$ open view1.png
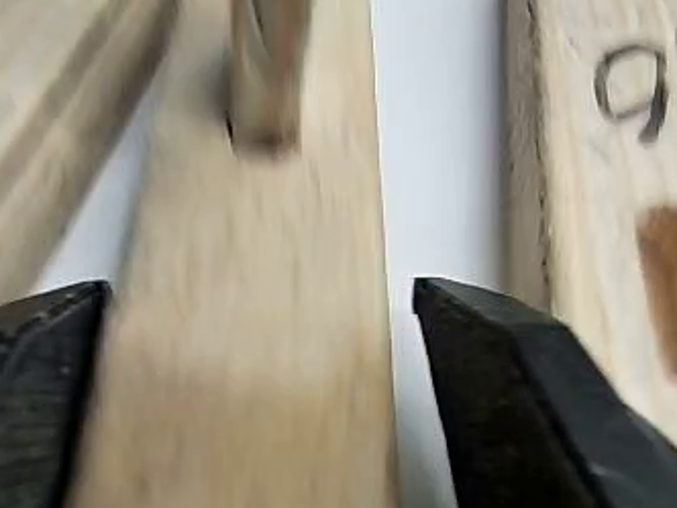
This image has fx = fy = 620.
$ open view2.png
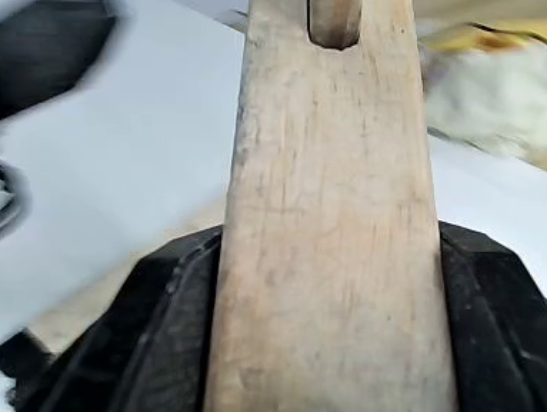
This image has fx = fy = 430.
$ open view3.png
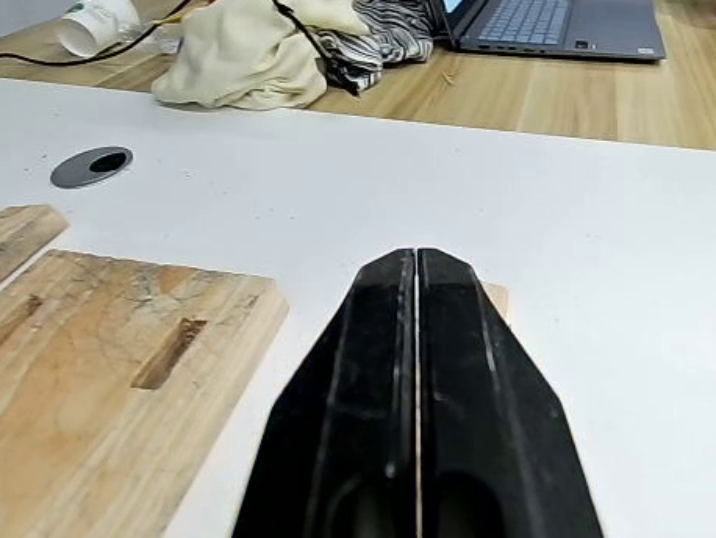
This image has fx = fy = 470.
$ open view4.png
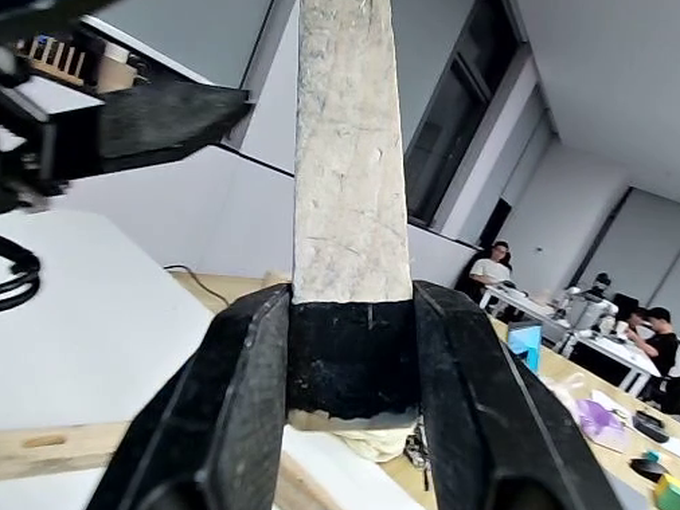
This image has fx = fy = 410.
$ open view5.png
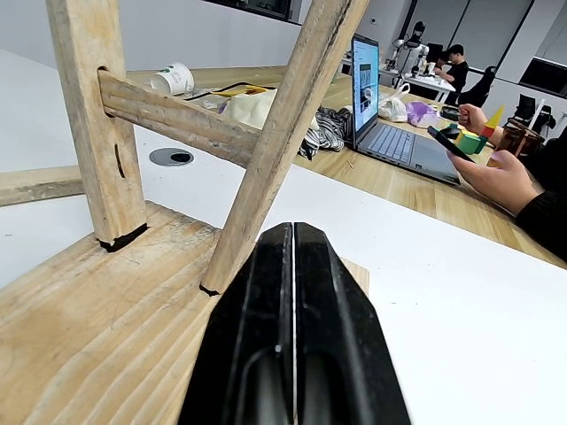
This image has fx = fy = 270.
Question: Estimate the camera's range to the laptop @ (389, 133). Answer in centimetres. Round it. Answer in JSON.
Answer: {"answer_cm": 81}

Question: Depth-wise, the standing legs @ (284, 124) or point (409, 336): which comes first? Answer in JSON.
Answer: {"answer": "standing legs @ (284, 124)"}

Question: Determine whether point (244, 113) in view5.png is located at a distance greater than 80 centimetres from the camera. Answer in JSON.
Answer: {"answer": false}

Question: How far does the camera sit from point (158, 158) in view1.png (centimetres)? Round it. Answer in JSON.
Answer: {"answer_cm": 10}

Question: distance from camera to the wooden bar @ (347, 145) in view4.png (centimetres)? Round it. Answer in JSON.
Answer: {"answer_cm": 10}

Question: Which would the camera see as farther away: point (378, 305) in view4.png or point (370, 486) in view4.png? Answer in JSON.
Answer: {"answer": "point (370, 486) in view4.png"}

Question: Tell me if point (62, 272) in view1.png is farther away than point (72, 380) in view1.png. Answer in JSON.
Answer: {"answer": true}

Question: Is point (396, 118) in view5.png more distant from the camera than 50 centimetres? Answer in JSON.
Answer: {"answer": true}

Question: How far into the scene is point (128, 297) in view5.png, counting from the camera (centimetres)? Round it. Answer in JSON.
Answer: {"answer_cm": 18}

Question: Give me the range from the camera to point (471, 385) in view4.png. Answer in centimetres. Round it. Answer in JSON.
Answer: {"answer_cm": 6}

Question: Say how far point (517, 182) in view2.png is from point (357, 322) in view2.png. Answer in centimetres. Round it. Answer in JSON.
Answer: {"answer_cm": 41}

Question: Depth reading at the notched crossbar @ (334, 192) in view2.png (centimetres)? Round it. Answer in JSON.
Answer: {"answer_cm": 8}

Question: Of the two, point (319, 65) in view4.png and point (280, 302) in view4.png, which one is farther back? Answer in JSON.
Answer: {"answer": "point (319, 65) in view4.png"}

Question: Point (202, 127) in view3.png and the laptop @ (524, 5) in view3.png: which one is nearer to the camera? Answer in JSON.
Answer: {"answer": "point (202, 127) in view3.png"}

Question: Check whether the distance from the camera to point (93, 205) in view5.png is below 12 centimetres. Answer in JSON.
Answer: {"answer": false}

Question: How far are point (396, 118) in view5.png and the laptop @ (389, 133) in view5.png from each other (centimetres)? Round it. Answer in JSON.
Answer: {"answer_cm": 20}

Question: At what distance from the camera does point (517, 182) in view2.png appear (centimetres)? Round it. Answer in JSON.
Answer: {"answer_cm": 41}

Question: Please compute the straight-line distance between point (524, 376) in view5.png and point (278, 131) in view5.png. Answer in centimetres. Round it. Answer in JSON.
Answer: {"answer_cm": 30}

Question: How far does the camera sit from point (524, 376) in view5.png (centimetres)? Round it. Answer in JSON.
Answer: {"answer_cm": 23}

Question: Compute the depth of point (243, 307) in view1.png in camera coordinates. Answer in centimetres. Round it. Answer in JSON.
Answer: {"answer_cm": 9}

